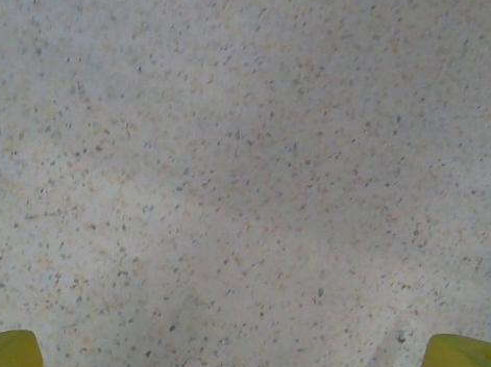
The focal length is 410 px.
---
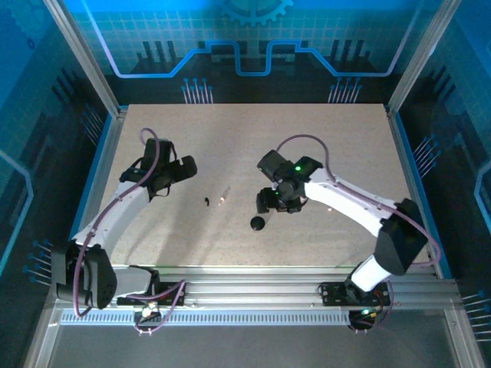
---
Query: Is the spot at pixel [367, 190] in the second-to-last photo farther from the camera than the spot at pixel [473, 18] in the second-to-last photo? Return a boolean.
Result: False
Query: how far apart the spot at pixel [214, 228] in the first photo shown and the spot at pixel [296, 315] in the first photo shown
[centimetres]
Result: About 7.5 centimetres.
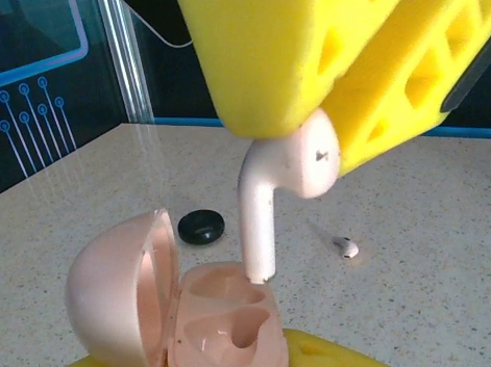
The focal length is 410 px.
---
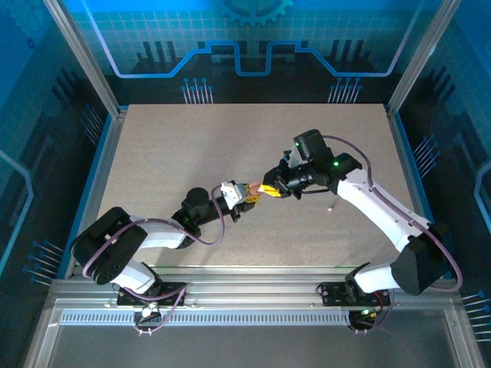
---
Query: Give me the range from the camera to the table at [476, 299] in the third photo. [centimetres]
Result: I'd estimate 31.1 centimetres.
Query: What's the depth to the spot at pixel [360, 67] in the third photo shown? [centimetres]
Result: 7.8 centimetres, roughly.
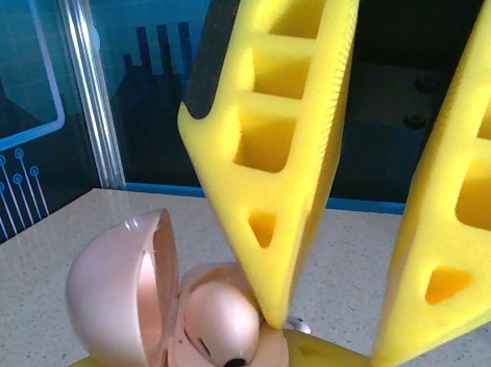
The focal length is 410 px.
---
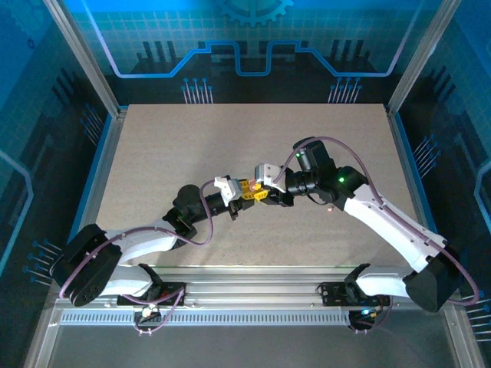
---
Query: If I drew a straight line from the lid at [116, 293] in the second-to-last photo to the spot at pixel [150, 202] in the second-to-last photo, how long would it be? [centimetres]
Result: I get 70.3 centimetres.
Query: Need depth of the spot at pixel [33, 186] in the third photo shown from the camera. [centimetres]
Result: Depth: 58.9 centimetres.
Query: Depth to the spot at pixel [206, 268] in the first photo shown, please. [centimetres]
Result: Looks like 24.0 centimetres.
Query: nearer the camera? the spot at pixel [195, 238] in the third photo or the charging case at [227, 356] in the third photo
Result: the charging case at [227, 356] in the third photo
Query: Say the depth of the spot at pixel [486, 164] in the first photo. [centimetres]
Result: Approximately 32.1 centimetres.
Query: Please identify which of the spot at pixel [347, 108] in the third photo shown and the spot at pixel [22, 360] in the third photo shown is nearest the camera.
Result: I'd say the spot at pixel [347, 108] in the third photo shown.
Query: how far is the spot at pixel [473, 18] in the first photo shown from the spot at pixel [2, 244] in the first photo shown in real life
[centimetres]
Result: Best guess: 39.2 centimetres.
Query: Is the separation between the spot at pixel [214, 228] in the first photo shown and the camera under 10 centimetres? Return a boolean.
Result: False
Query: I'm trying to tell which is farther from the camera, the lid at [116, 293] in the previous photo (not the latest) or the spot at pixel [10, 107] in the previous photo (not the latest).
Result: Probably the spot at pixel [10, 107] in the previous photo (not the latest).
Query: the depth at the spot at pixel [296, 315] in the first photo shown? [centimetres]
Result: 24.9 centimetres, roughly.
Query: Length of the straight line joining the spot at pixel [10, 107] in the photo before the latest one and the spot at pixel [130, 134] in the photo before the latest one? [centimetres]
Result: 23.4 centimetres
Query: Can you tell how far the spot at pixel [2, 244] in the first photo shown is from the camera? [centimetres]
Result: Approximately 21.1 centimetres.
